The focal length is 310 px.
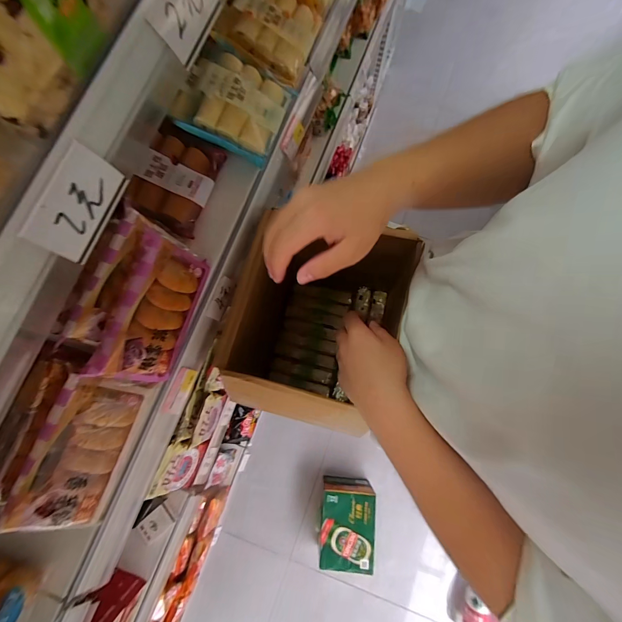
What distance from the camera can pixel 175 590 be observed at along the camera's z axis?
100.9 cm

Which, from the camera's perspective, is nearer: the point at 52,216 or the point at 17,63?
the point at 17,63

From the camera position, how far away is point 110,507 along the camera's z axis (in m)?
0.411

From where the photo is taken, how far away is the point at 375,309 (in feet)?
2.175

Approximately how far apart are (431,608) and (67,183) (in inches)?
68.51

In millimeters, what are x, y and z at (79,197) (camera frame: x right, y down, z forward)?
(-151, -73, 199)

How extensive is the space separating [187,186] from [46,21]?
0.310 meters

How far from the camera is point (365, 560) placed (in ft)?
3.657

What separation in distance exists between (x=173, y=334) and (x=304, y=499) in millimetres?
1146

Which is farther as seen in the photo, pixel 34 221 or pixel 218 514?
pixel 218 514

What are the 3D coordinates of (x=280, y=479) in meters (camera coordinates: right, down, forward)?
(-0.129, 0.717, 1.308)

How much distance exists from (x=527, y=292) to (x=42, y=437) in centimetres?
50.1

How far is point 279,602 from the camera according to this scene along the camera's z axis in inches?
60.67

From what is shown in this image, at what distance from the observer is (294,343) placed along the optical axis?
0.728 metres

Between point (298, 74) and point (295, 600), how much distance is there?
7.146ft

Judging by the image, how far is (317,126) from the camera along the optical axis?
0.919 meters

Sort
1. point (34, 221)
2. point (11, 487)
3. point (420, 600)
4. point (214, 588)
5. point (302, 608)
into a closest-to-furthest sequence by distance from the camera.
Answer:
point (34, 221) → point (11, 487) → point (420, 600) → point (214, 588) → point (302, 608)

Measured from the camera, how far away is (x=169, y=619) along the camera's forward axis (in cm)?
98.4

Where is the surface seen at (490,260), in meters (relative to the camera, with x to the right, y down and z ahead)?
(0.147, -0.042, 0.251)

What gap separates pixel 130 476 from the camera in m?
0.427

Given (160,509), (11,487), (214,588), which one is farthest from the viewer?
(214,588)

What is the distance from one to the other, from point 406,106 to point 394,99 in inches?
3.76

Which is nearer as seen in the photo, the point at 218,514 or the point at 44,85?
the point at 44,85
